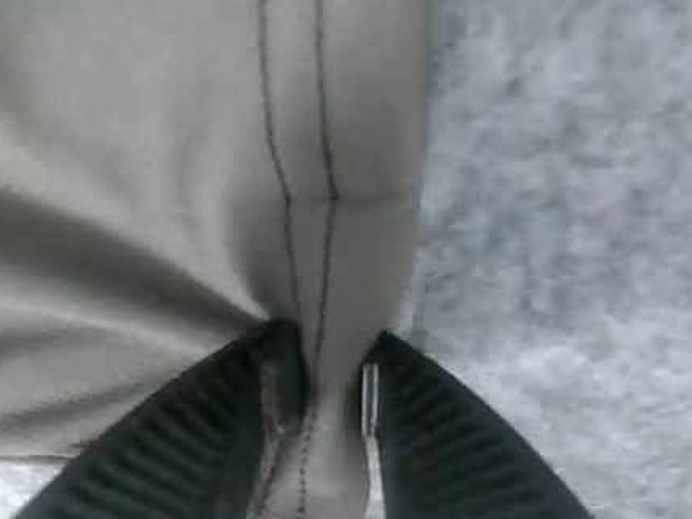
Point (510, 227) has a depth from the camera of 10.6 centimetres.
From the look of it, point (277, 470) is 13.0 centimetres from the camera.
From the camera's viewpoint, the farther of point (226, 64) and point (334, 324) is point (334, 324).
From the look of it, point (240, 101) is 9.4 centimetres from the camera.
The distance between the camera and point (544, 339) comes out to 11.8 centimetres.
From the viewpoint of this photo, point (317, 227) is 10.5 centimetres away.
